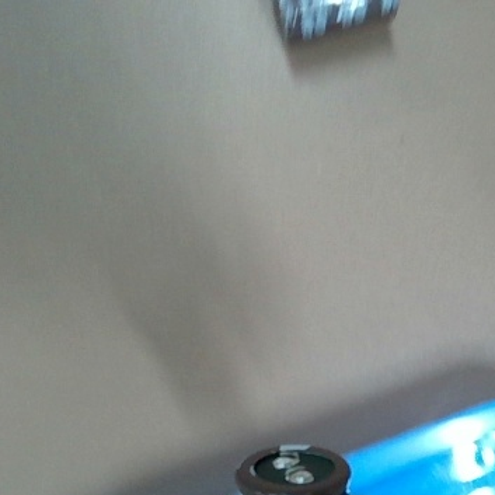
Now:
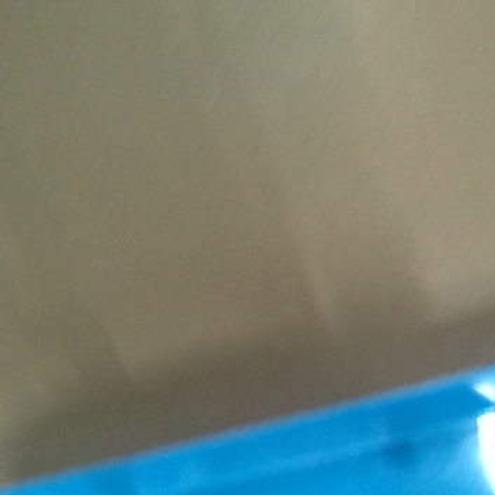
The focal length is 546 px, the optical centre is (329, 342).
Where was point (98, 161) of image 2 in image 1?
[158, 301]
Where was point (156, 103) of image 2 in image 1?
[196, 257]
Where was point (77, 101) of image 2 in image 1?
[139, 262]
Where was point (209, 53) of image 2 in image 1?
[232, 221]
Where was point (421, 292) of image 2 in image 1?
[394, 366]
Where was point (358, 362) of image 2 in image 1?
[356, 418]
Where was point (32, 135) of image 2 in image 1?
[108, 288]
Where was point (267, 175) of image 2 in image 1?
[280, 299]
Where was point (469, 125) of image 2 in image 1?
[414, 252]
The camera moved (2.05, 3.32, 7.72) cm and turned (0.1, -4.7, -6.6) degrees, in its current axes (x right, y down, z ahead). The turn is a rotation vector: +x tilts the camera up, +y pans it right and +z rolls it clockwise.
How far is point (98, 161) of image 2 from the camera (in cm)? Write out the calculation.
In image 1: (158, 301)
Lens distortion: small
With the camera's turn undone = (158, 301) rotated by (-0.1, 4.7, 6.6) degrees = (212, 286)
Shift in y = 286 - 161 = 125 px
Pixels from centre = 286 - 342 = -56 px
Depth = (focal length * move down - pixels from centre * move ahead) / shift = (546 * 3.32 - (-56) * 7.72) / 125 = (1812.72 - (-432.32)) / 125 = 2245.04 / 125 = 18.0 cm
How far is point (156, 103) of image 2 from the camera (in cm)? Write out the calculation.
In image 1: (196, 257)
Lens distortion: small
With the camera's turn undone = (196, 257) rotated by (-0.1, 4.7, 6.6) degrees = (253, 247)
Shift in y = 247 - 103 = 144 px
Pixels from centre = 247 - 342 = -95 px
Depth = (focal length * move down - pixels from centre * move ahead) / shift = (546 * 3.32 - (-95) * 7.72) / 144 = (1812.72 - (-733.4)) / 144 = 2546.12 / 144 = 17.7 cm
